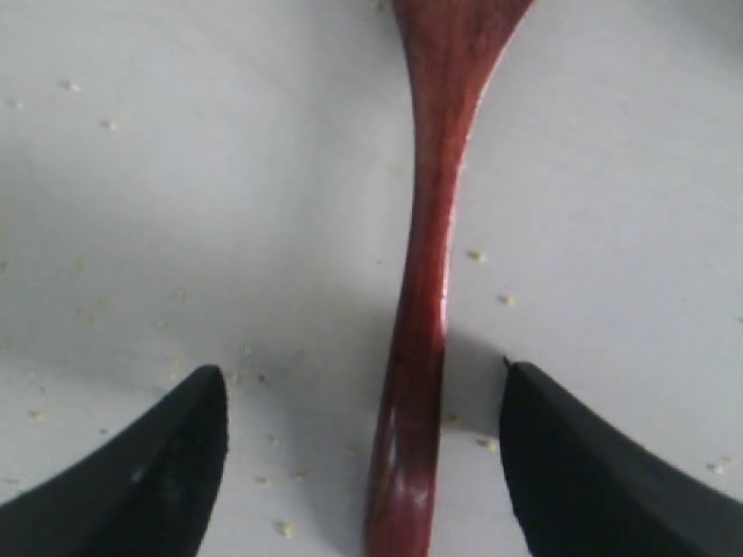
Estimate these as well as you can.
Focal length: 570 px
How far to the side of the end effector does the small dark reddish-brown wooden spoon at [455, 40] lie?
right 1.6 centimetres
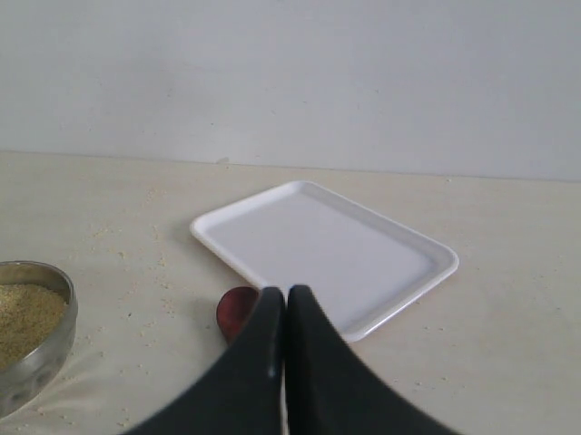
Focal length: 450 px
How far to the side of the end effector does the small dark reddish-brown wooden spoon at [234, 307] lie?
left 4.4 centimetres
